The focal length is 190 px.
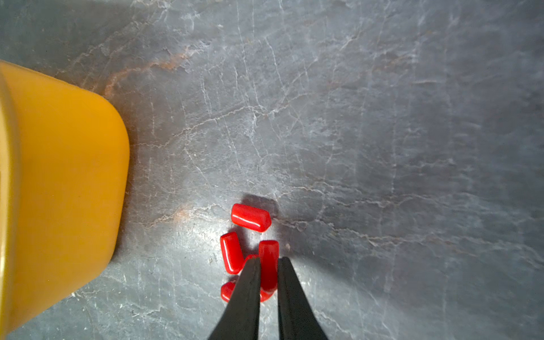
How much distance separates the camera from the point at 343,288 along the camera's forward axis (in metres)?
0.10

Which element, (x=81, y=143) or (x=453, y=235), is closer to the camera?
(x=453, y=235)

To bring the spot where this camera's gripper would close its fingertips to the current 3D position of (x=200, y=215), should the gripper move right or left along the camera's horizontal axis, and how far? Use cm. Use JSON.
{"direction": "left", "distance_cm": 4.7}

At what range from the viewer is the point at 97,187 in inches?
4.83

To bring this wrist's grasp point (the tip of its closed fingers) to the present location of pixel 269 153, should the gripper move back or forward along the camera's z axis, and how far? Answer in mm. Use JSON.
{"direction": "forward", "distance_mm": 19}

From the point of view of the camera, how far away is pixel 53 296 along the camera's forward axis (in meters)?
0.12

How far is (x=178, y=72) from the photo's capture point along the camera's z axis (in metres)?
0.13

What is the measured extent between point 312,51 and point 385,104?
0.152 feet

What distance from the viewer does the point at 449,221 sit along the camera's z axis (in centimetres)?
8.9

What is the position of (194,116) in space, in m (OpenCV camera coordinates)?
(-0.049, -0.031, 0.128)

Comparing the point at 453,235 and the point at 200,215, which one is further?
the point at 200,215

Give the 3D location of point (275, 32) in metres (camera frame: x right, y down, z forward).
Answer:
(0.004, -0.070, 0.109)

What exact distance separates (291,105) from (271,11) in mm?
52

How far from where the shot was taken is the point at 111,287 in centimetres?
16.4

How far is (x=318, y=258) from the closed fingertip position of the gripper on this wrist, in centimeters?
3.1

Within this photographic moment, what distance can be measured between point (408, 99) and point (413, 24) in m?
0.03

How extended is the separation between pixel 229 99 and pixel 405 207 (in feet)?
0.37

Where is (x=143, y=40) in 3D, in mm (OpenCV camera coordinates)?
(-90, -84, 138)

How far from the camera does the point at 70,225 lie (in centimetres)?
11.2

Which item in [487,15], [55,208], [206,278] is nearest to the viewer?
[487,15]

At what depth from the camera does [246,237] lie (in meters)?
0.12

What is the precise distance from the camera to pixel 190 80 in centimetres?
12.8

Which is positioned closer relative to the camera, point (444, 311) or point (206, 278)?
point (444, 311)

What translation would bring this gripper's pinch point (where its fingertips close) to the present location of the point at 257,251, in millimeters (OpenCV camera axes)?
(-7, 0, 24)

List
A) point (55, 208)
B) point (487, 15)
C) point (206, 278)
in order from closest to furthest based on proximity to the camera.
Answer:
point (487, 15) < point (55, 208) < point (206, 278)

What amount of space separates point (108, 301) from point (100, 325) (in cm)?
2.8

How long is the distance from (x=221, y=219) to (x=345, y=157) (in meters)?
0.09
